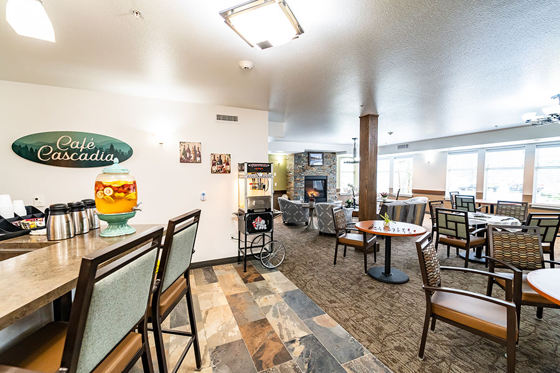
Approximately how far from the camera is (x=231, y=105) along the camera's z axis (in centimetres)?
390

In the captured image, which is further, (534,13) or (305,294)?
(305,294)

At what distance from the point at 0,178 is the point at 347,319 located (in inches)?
179

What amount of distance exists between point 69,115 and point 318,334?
4.14 metres

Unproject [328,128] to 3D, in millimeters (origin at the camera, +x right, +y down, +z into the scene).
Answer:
(1296, -1547, 6047)

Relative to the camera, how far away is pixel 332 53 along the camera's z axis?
2256 millimetres

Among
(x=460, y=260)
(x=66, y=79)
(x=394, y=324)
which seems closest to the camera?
(x=394, y=324)

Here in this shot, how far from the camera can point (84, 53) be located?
2203 mm

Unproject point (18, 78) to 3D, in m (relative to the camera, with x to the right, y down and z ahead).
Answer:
(-3.18, -1.32, 2.74)

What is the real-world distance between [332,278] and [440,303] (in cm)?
169

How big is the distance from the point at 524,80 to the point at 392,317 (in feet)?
11.3

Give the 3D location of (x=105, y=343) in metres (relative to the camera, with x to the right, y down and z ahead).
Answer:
(-0.62, 0.56, 0.80)

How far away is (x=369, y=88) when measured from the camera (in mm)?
3178

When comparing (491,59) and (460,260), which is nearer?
(491,59)

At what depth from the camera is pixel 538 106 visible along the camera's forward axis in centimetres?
409

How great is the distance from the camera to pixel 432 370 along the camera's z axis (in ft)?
5.85

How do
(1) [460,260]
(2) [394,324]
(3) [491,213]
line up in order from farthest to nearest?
(3) [491,213]
(1) [460,260]
(2) [394,324]

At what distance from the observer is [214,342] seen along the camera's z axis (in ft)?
6.83

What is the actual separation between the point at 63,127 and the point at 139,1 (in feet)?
8.19

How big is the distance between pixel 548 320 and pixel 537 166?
20.3 ft

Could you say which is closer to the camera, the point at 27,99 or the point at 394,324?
the point at 394,324

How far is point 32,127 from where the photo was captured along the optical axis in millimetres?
2922

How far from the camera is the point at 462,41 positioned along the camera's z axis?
81.4 inches
